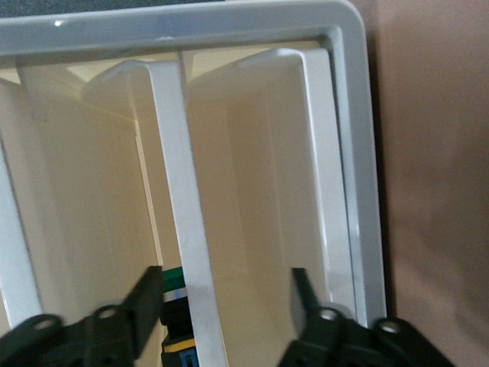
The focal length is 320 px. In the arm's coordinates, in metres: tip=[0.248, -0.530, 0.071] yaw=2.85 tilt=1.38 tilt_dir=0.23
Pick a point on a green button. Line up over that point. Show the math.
Green button: at (173, 282)
Going straight down, the gripper lands at: (366, 263)
Gap right in the image: about -0.018 m
Gap up in the image: about -0.006 m
Image right, in the arm's axes = (cos(yaw), sin(yaw)) = (cos(2.85), sin(2.85)) = (-0.958, 0.287)
Image up, in the arm's axes = (-sin(yaw), cos(yaw)) = (-0.287, -0.958)
Move = gap right * image right + gap up * image up = -0.018 * (-0.958, 0.287) + (-0.006) * (-0.287, -0.958) = (0.019, 0.001) m
Goal = tip + move = (0.248, -0.530) + (0.019, 0.001) = (0.267, -0.529) m
Distance to move = sqrt(0.019^2 + 0.001^2) = 0.019 m
Lined up before the move (within 0.02 m)? 0.019 < 0.02, so yes
